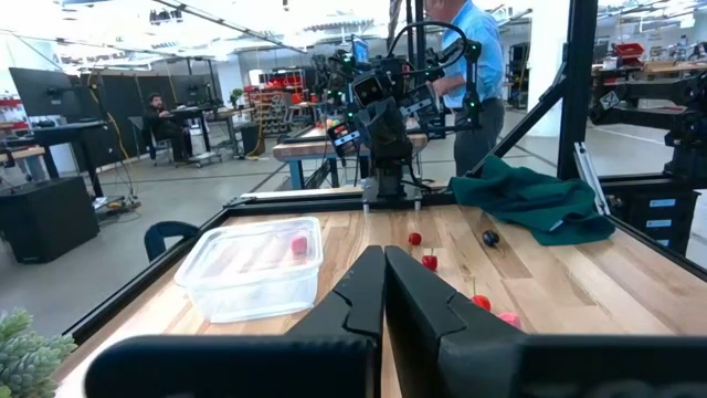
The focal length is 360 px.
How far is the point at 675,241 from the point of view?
0.76 meters

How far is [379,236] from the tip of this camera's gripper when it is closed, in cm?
53.3

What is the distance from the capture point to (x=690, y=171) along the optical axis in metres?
0.70

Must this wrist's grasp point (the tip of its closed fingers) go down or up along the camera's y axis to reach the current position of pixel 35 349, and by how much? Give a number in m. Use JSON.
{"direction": "down", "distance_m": 0.079}

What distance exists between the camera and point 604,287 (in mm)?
425

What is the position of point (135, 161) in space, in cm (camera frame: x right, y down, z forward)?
(-345.7, -63.5, 555.6)

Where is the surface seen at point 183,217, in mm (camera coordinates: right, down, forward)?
(-1675, 143, 3465)

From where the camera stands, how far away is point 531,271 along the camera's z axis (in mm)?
479

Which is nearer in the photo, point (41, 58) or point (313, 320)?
point (313, 320)

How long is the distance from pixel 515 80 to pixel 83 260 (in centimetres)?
523.5

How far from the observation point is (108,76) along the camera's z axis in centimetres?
451.1

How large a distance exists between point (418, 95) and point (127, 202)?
13.572 feet

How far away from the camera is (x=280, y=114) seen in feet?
17.39

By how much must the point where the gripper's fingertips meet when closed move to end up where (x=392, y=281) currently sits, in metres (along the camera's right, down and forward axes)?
(-0.001, 0.000, -0.024)

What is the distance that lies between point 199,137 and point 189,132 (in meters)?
0.34

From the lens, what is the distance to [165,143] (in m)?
5.65

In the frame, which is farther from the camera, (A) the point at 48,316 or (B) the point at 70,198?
(B) the point at 70,198

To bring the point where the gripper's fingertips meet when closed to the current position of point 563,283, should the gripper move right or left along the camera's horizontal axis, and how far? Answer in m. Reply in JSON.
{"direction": "right", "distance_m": 0.249}

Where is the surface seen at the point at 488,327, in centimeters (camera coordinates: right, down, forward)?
(2.2, 2.1, 6.0)

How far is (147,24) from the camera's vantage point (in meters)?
4.78

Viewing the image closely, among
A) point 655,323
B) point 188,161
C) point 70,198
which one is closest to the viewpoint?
point 655,323

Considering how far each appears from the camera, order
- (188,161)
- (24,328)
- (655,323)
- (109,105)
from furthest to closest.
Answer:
(188,161) → (109,105) → (655,323) → (24,328)

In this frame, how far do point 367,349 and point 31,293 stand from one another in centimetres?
320.7

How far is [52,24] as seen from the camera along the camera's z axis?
4.18 metres

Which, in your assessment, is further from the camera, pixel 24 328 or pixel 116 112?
pixel 116 112

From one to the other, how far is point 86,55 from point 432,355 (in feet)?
19.51

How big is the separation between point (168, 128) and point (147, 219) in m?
2.04
